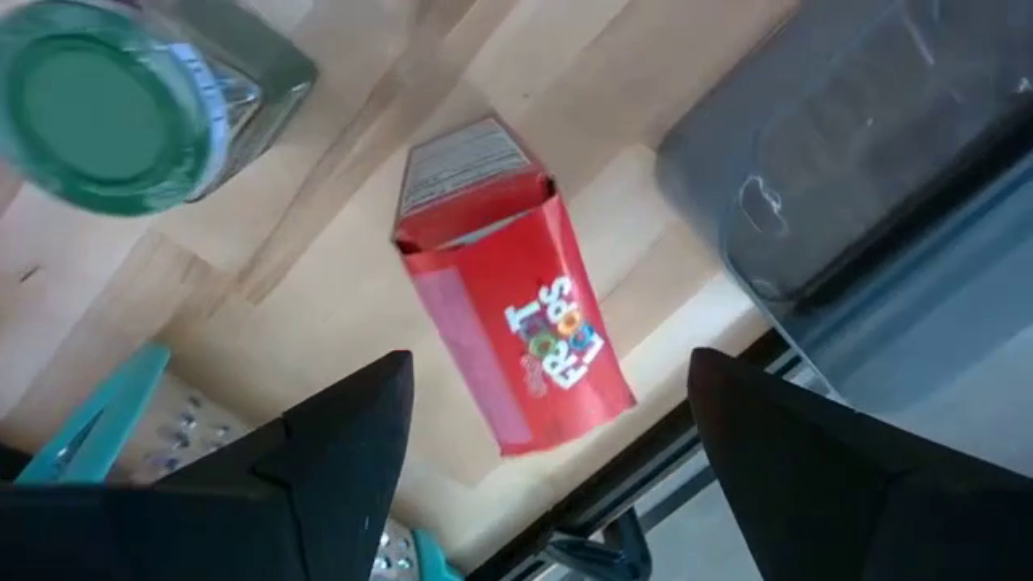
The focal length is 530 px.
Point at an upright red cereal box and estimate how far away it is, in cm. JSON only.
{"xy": [520, 349], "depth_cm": 12.8}
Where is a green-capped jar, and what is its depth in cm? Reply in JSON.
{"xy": [113, 105], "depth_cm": 11.0}
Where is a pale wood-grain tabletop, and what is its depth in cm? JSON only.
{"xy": [346, 210], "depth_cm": 23.4}
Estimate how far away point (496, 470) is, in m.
0.32
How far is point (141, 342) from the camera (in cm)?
24.8
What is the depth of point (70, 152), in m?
0.11
